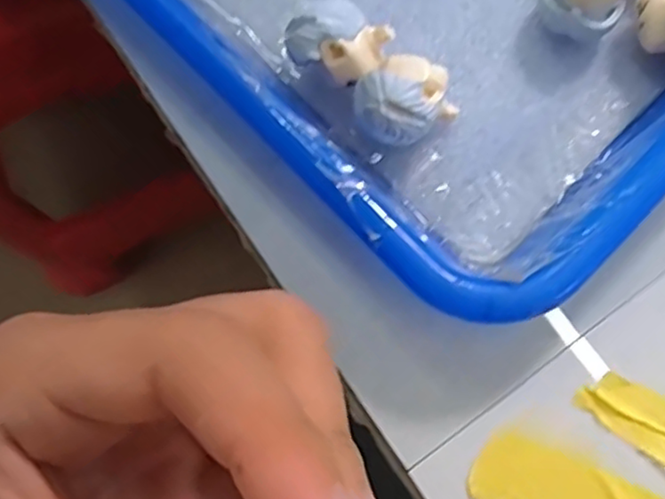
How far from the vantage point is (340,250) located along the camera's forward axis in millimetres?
199

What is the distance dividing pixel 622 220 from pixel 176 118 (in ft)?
0.469

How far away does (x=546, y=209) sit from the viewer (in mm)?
182

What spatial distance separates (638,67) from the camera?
0.187 metres

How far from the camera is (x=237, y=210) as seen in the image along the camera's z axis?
0.208 m

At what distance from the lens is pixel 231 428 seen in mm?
98

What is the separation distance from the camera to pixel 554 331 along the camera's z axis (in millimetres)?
182

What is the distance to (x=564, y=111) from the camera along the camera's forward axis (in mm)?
186

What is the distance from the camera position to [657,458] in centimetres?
17.3

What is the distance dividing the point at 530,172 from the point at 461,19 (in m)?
0.054

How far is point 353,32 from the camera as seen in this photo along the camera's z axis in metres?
0.176

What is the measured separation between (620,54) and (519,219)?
0.204 ft

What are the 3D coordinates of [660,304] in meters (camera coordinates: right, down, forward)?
(0.097, 0.016, 0.181)

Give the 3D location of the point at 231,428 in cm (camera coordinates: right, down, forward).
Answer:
(-1.4, 2.6, 9.8)

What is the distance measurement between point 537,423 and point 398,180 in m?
0.079

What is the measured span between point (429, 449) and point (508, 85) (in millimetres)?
110

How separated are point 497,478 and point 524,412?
1.9cm

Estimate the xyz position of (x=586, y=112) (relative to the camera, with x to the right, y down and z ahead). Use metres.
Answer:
(0.077, -0.042, 0.186)
